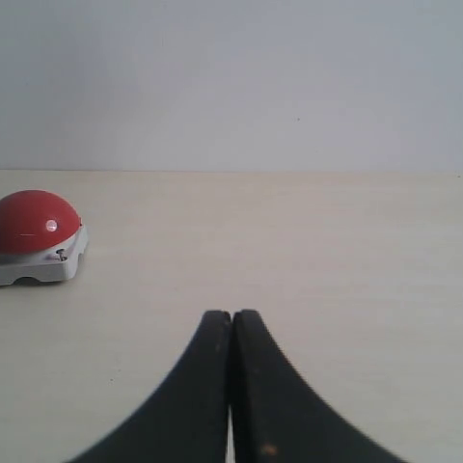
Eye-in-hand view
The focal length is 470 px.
Query: What is the projected distance from the fingertips to the red button @ column 30, row 221 along the approach direction? I need it in centimetres. Number only.
Result: 32.7
Query: can u tell if the red button @ column 30, row 221 is left or right of gripper
Result: left
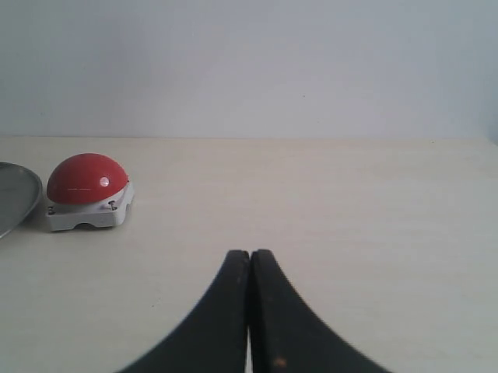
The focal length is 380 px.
Query: What is the projected distance from the fingertips to the red button @ column 87, row 178 along the approach direction? I need it in centimetres. Number only.
Result: 32.7
Query: can u tell if the red button @ column 87, row 178 is left or right of gripper
Result: left
